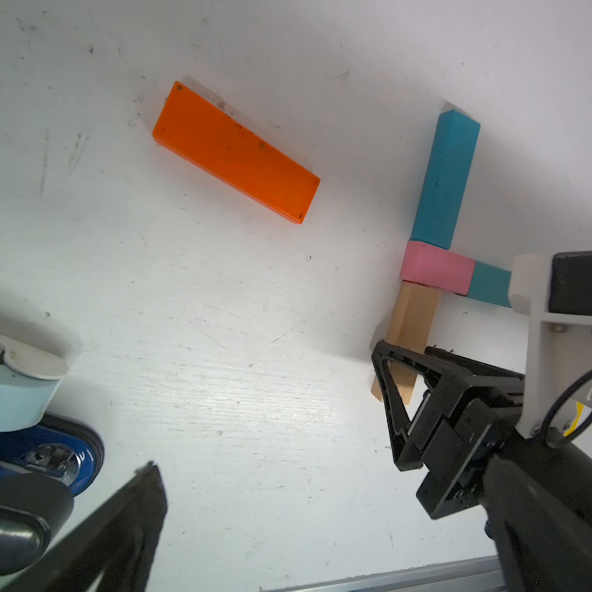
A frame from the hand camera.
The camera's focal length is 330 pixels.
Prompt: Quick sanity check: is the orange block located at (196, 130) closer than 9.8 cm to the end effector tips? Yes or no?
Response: no

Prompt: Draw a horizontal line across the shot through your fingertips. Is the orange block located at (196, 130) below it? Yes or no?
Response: no

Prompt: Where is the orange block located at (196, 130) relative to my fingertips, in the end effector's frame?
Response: left 7.1 cm / up 8.0 cm / forward 12.8 cm

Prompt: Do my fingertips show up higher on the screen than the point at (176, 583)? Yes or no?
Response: yes

